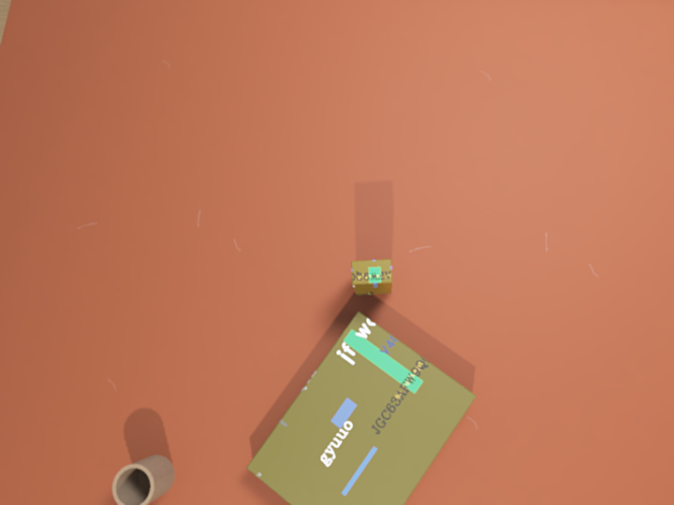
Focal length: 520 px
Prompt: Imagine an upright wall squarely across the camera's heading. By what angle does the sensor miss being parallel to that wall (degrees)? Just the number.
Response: 77

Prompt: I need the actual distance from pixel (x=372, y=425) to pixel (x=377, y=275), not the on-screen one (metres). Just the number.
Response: 0.129

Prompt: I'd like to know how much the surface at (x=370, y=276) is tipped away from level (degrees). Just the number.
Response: 0

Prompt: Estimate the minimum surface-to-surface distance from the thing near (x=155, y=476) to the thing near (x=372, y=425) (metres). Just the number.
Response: 0.072

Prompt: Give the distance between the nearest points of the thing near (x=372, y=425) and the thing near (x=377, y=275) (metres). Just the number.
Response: 0.017

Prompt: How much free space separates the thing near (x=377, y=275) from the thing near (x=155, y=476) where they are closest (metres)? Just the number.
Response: 0.226

